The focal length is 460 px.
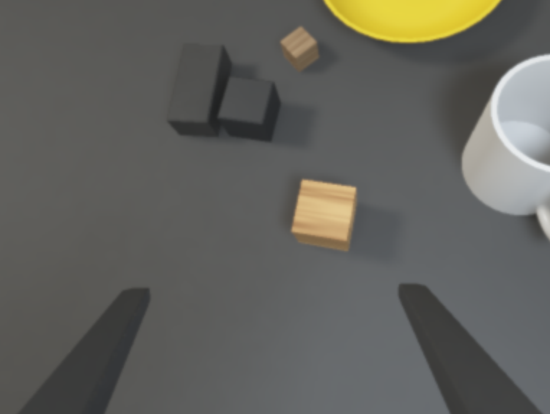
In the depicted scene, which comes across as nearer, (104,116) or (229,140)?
(229,140)

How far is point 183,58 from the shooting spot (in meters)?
0.394

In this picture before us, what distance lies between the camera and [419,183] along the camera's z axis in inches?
14.18

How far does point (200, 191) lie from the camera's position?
392mm

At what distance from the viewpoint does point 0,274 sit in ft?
1.327

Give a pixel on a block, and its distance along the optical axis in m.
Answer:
(300, 49), 0.386 m

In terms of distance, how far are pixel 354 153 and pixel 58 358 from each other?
289 mm

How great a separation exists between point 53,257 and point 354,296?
0.840 feet

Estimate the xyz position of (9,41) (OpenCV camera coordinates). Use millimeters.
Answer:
(-281, -176, 478)

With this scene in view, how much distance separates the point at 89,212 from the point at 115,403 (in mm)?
156

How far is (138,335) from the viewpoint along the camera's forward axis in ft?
1.207

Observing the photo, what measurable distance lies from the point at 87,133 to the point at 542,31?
0.407m

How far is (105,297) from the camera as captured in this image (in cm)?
38.1

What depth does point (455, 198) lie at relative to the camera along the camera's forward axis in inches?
13.87

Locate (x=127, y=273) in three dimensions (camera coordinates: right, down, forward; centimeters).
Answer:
(-12.2, 5.4, 38.4)

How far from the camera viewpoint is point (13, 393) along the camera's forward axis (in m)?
0.374
